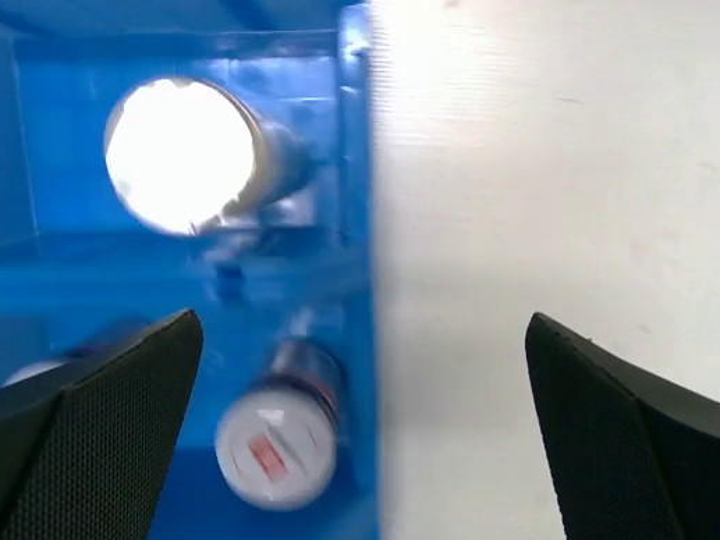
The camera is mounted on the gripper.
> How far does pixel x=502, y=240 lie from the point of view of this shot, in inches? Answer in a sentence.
From the viewpoint of this photo, pixel x=502, y=240 is 14.3 in away.
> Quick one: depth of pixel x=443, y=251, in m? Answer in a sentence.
In this image, the depth of pixel x=443, y=251 is roughly 0.367 m.
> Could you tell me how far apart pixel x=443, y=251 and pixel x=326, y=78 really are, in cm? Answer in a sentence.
A string stretched from pixel x=443, y=251 to pixel x=326, y=78 would measure 13.6 cm.
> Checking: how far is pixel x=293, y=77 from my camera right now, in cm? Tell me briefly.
The distance from the camera to pixel x=293, y=77 is 34.7 cm.
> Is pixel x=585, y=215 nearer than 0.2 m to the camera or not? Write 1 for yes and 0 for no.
0
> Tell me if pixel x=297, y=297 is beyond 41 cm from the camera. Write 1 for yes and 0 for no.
0
